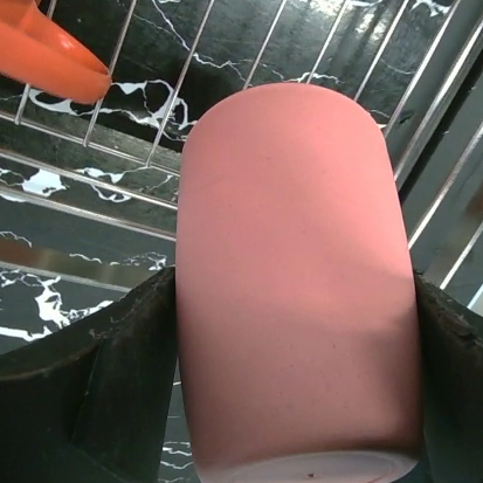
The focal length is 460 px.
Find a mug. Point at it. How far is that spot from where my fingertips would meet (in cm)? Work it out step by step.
Where the fingertips would meet: pixel (299, 282), depth ≈ 14.9 cm
Mug: pixel (297, 323), depth ≈ 10.2 cm
Forward = object depth - fingertip depth = 10.2 - 14.9 = -4.7 cm
Right of the fingertips ≈ 0.0 cm
Down from the fingertips ≈ 0.3 cm
Distance = sqrt(forward^2 + right^2 + down^2) = sqrt((-4.7)^2 + 0.0^2 + 0.3^2) = 4.7 cm
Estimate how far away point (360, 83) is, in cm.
27.8
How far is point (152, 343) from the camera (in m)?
0.111
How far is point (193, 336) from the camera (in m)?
0.111
